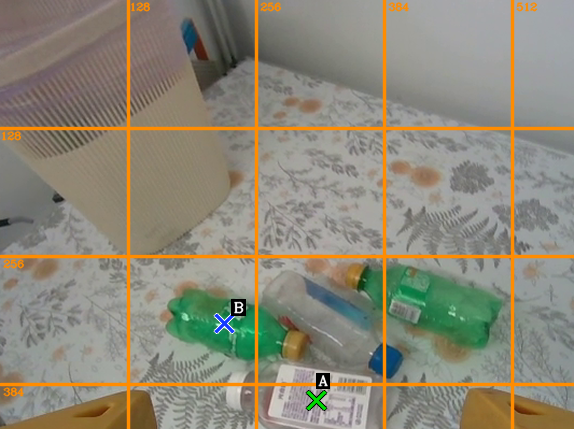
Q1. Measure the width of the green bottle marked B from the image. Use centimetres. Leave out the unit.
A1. 5.6

